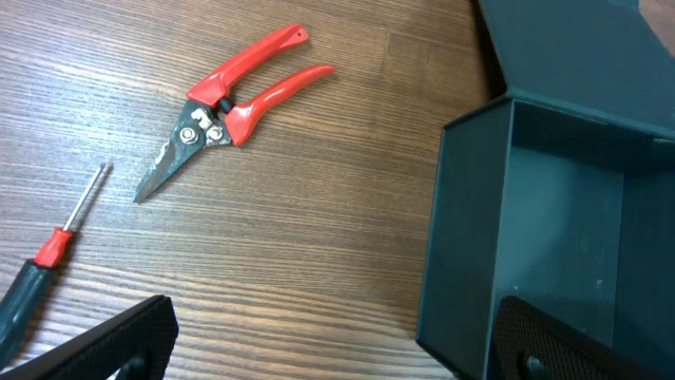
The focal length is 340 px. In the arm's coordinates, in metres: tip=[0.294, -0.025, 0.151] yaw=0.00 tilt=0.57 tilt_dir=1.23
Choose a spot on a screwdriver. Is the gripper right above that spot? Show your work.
Screwdriver: at (29, 288)
Going straight down, the gripper lands at: (290, 252)
Gap right in the image ≈ -0.161 m
Gap up in the image ≈ -0.019 m
Image right, in the arm's axes = (cos(yaw), sin(yaw)) = (cos(0.00), sin(0.00)) = (1.000, 0.000)
Image up, in the arm's axes = (-sin(yaw), cos(yaw)) = (0.000, 1.000)
Move = gap right × image right + gap up × image up = -0.161 × (1.000, 0.000) + (-0.019) × (0.000, 1.000) = (-0.161, -0.019) m
Goal = tip + move = (0.294, -0.025) + (-0.161, -0.019) = (0.133, -0.044) m
Length of the move = √((-0.161)² + (-0.019)²) = 0.162 m
Lined up (within 0.02 m)? 0.162 ≥ 0.02, so no
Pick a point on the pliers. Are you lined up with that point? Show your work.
Pliers: at (205, 130)
Going straight down, the gripper lands at: (290, 252)
Gap right in the image ≈ -0.062 m
Gap up in the image ≈ 0.086 m
Image right, in the arm's axes = (cos(yaw), sin(yaw)) = (cos(0.00), sin(0.00)) = (1.000, 0.000)
Image up, in the arm's axes = (-sin(yaw), cos(yaw)) = (0.000, 1.000)
Move = gap right × image right + gap up × image up = -0.062 × (1.000, 0.000) + 0.086 × (0.000, 1.000) = (-0.062, 0.086) m
Goal = tip + move = (0.294, -0.025) + (-0.062, 0.086) = (0.232, 0.061) m
Length of the move = √((-0.062)² + 0.086²) = 0.106 m
Lined up (within 0.02 m)? 0.106 ≥ 0.02, so no
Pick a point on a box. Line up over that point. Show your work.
Box: at (552, 233)
Going straight down, the gripper lands at: (290, 252)
Gap right in the image ≈ 0.233 m
Gap up in the image ≈ 0.012 m
Image right, in the arm's axes = (cos(yaw), sin(yaw)) = (cos(0.00), sin(0.00)) = (1.000, 0.000)
Image up, in the arm's axes = (-sin(yaw), cos(yaw)) = (0.000, 1.000)
Move = gap right × image right + gap up × image up = 0.233 × (1.000, 0.000) + 0.012 × (0.000, 1.000) = (0.233, 0.012) m
Goal = tip + move = (0.294, -0.025) + (0.233, 0.012) = (0.527, -0.013) m
Length of the move = √(0.233² + 0.012²) = 0.233 m
Lined up before the move (within 0.02 m)? 0.233 ≥ 0.02, so no
